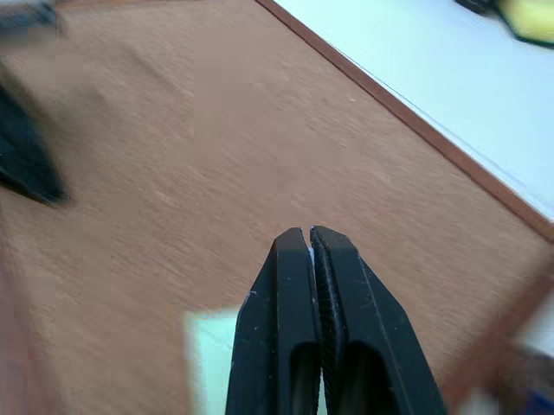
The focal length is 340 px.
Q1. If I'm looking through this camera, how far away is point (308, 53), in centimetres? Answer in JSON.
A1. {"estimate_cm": 30}

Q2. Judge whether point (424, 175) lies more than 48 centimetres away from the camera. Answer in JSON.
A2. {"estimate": false}

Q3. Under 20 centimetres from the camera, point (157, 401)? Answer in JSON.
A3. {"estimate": true}

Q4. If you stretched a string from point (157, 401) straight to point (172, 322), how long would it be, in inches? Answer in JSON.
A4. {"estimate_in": 1}

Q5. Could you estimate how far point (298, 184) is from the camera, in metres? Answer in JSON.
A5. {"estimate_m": 0.20}

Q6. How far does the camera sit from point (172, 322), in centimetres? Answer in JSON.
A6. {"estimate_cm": 14}

